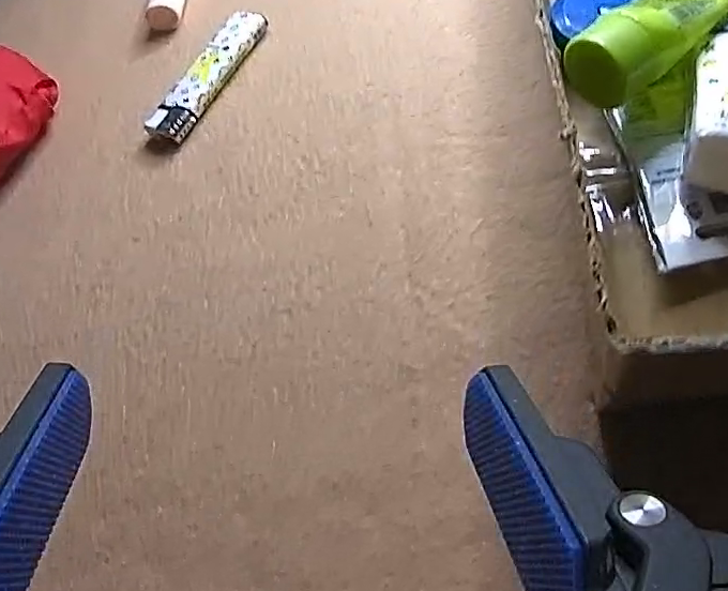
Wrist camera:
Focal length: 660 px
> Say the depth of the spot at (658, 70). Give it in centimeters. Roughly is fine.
About 20 centimeters from the camera.
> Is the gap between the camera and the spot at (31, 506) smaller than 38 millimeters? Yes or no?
no
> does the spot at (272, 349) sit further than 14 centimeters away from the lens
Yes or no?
yes
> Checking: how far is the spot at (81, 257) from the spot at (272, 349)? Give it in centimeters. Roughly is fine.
The distance is about 11 centimeters.
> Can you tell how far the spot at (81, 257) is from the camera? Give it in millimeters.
The spot at (81, 257) sits about 286 millimeters away.
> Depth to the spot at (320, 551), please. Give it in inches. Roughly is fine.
Maybe 8 inches.
